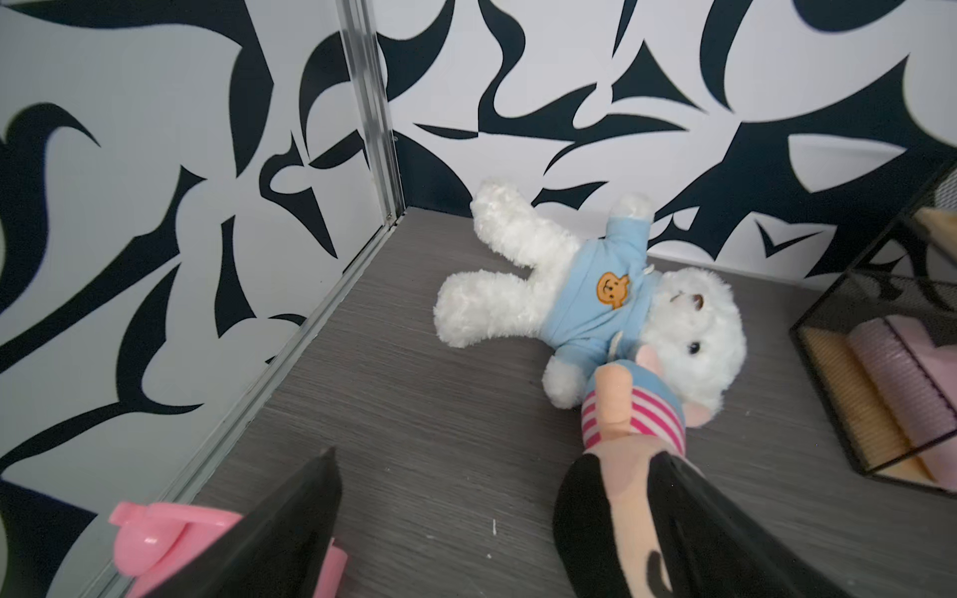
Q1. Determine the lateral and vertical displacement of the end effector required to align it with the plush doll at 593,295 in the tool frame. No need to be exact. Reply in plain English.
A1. To line the gripper up with the plush doll at 593,295 in its own frame, it should move 10 centimetres to the right and 6 centimetres down.

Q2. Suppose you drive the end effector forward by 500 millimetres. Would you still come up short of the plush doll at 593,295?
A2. no

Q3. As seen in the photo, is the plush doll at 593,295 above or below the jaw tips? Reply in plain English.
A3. In the photo, the plush doll at 593,295 is above the jaw tips.

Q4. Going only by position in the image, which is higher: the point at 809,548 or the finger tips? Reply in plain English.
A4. The finger tips are higher in the image.

